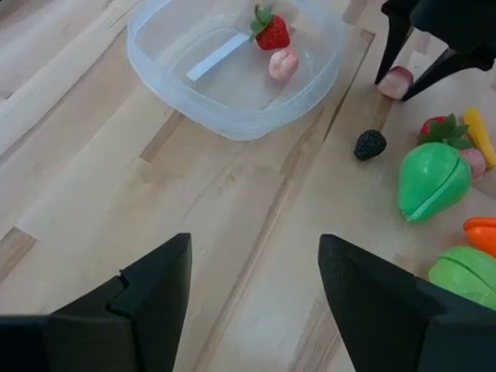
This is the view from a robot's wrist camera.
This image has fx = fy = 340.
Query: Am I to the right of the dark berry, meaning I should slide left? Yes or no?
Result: No
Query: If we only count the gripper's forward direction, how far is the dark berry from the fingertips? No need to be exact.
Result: About 181 millimeters
